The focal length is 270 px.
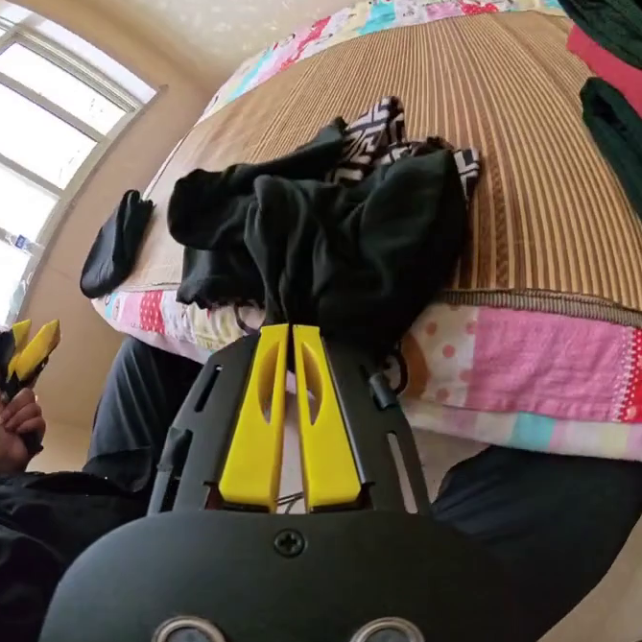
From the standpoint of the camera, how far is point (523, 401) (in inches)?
7.38

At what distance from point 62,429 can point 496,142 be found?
244.2 cm

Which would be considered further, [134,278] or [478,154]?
[134,278]

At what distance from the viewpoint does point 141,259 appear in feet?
2.427

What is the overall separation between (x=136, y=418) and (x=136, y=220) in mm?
750

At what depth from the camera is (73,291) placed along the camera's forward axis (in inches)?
50.14

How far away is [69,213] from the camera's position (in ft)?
3.882

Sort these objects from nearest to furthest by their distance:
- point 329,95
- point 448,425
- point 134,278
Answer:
point 448,425 < point 329,95 < point 134,278

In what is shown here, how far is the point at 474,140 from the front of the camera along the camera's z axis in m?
0.265

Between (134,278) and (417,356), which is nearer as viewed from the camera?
(417,356)

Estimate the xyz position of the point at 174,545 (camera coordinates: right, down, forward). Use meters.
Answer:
(-0.028, 0.045, 0.037)

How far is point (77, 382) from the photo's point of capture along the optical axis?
1.348 m

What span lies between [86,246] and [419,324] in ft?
6.527

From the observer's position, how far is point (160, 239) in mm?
702

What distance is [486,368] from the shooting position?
201 millimetres

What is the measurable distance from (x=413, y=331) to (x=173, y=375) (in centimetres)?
56.5

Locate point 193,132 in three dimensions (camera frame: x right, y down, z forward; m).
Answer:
(-0.646, -1.019, 1.140)

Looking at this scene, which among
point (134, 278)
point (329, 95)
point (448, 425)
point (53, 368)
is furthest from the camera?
point (53, 368)

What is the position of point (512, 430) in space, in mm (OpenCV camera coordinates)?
(175, 93, 197)

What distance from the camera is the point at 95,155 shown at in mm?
1271

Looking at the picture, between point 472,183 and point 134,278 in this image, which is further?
point 134,278

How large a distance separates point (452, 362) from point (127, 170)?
7.134 feet

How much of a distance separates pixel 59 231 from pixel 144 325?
4.846 ft
